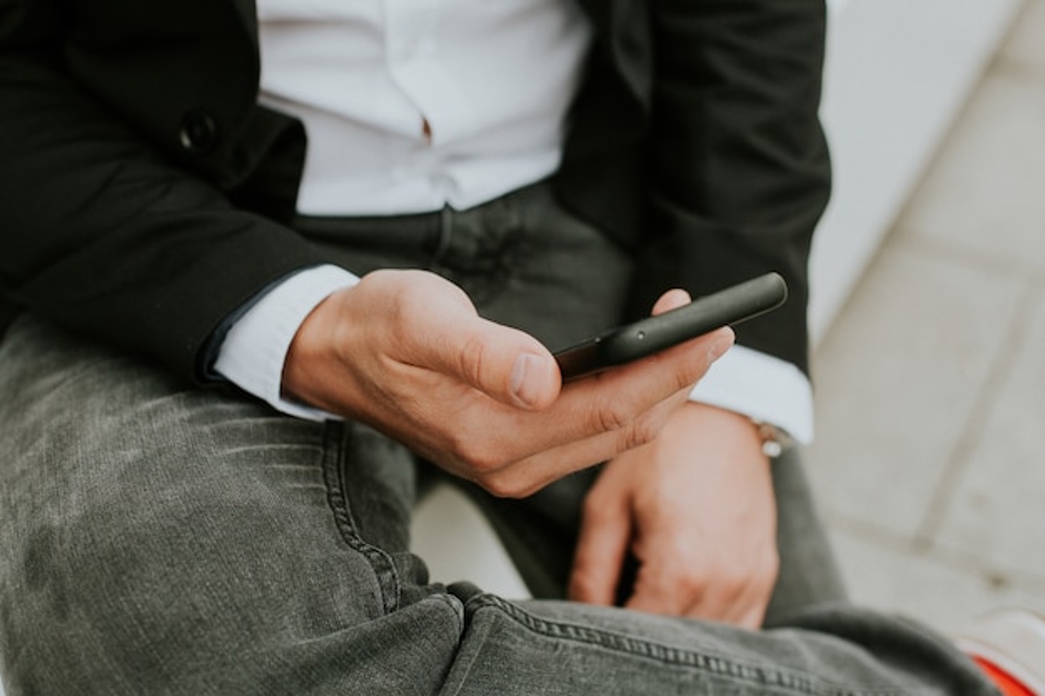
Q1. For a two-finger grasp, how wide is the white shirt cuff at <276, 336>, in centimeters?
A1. 7.5 centimetres

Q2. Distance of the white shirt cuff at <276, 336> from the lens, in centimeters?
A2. 97.7 centimetres

